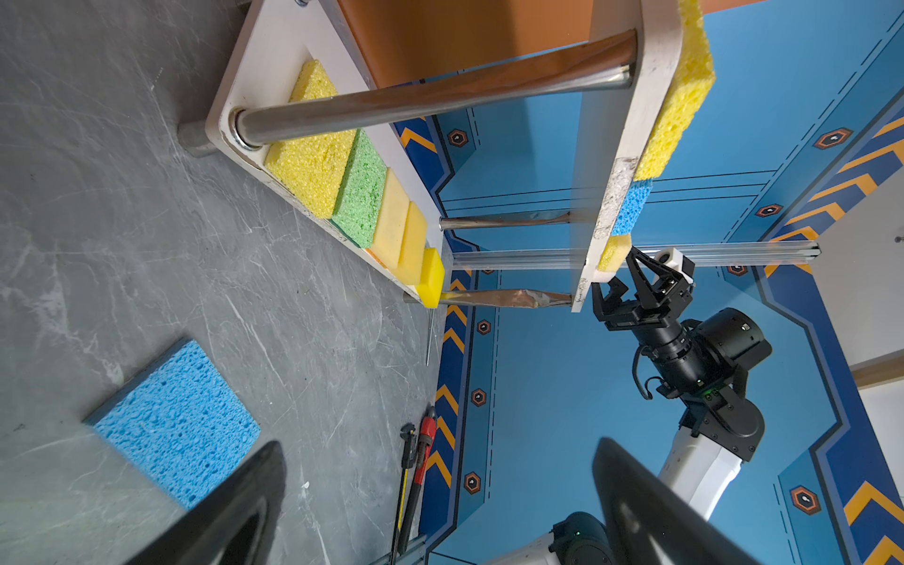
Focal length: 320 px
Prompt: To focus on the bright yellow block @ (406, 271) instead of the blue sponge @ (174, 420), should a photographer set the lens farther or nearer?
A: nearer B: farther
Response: B

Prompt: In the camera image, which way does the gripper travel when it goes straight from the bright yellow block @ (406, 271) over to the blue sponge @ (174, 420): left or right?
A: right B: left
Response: B

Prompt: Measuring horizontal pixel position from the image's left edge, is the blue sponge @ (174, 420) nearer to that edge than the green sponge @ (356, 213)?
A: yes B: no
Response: A

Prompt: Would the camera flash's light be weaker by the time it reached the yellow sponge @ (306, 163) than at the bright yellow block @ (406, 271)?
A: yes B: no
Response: B

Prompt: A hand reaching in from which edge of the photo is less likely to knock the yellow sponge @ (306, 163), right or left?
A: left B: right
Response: B

